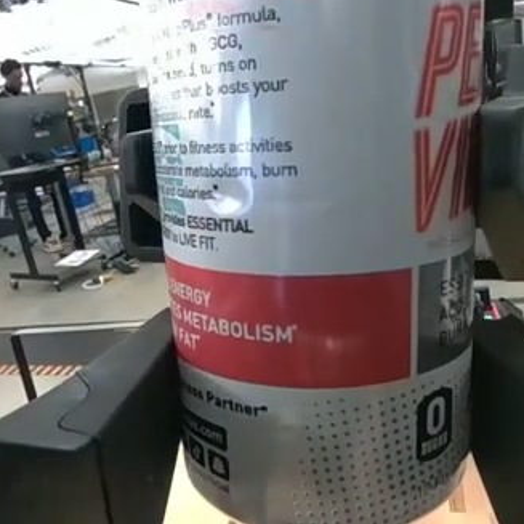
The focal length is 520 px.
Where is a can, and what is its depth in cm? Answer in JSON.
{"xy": [316, 66], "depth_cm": 6.7}
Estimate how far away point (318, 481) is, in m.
0.08
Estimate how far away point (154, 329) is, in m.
0.09
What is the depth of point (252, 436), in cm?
7.9
